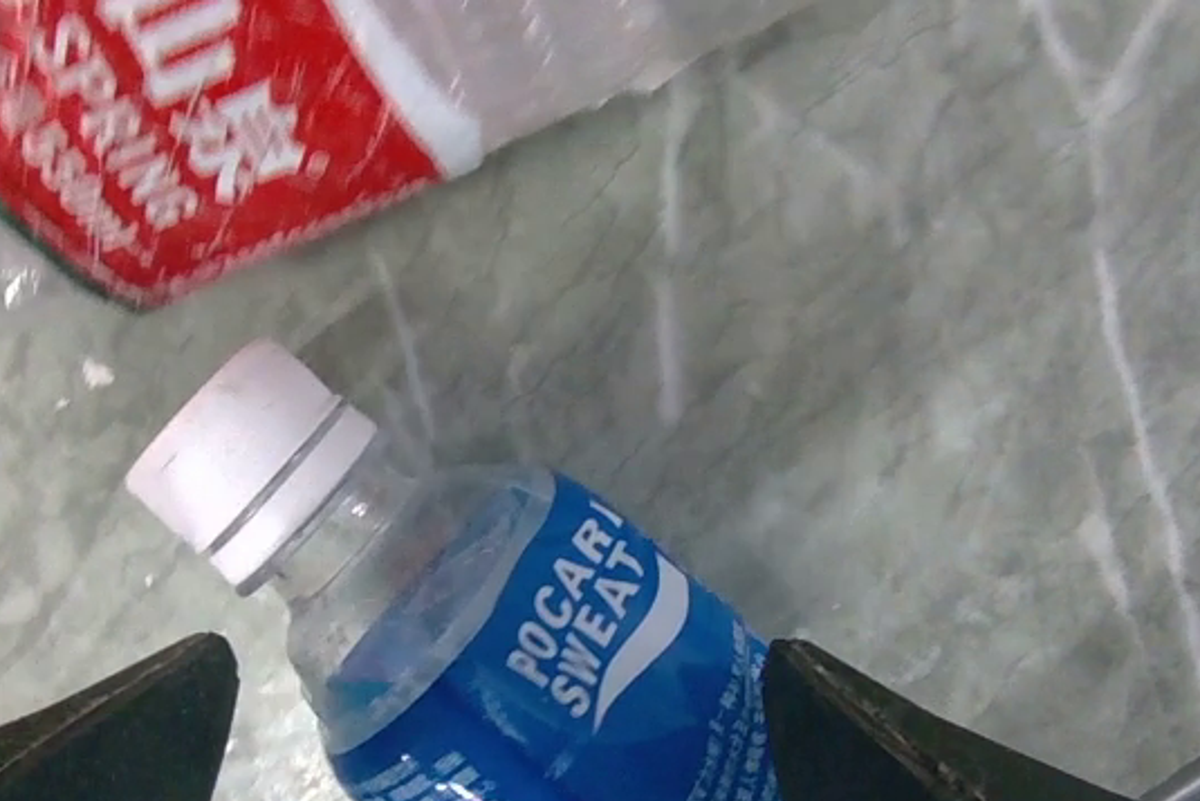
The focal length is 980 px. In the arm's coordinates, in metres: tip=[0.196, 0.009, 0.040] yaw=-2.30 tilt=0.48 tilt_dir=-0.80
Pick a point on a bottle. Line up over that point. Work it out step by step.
Bottle: pixel (528, 667)
Spot straight below the gripper: (498, 656)
Error right in the image: about 0.004 m
Error up in the image: about 0.008 m
Image right, in the arm's axes = (cos(yaw), sin(yaw)) = (cos(-2.30), sin(-2.30)) = (-0.666, -0.746)
Image up, in the arm's axes = (-sin(yaw), cos(yaw)) = (0.746, -0.666)
Move = error right * image right + error up * image up = 0.004 * (-0.666, -0.746) + 0.008 * (0.746, -0.666) = (0.003, -0.008) m
New position = tip + move = (0.196, 0.009) + (0.003, -0.008) = (0.199, 0.001) m
Length of the move = sqrt(0.003^2 + (-0.008)^2) = 0.009 m
Lined up to begin with (within 0.02 m)? 0.009 < 0.02, so yes
